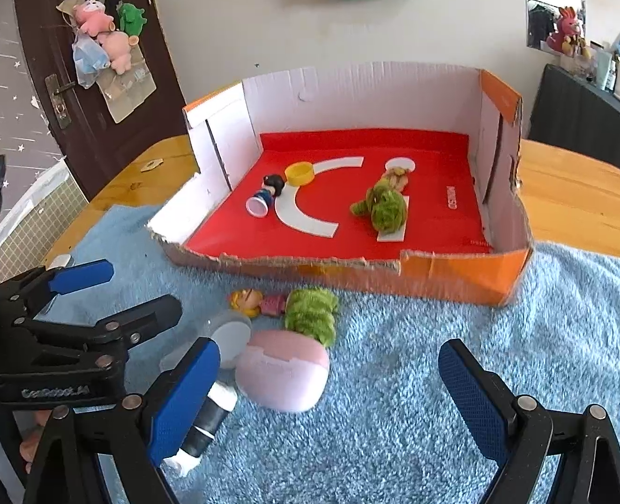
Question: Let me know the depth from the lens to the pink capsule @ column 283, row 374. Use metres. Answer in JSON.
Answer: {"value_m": 0.137}

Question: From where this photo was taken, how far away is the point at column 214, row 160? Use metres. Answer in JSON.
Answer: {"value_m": 0.291}

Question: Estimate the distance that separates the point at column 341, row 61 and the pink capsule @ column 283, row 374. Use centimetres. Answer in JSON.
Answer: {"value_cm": 129.9}

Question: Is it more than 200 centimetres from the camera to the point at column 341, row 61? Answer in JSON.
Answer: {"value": false}

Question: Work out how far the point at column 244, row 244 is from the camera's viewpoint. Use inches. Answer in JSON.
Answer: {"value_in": 9.4}

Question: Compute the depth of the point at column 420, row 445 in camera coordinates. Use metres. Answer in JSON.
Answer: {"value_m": 0.114}

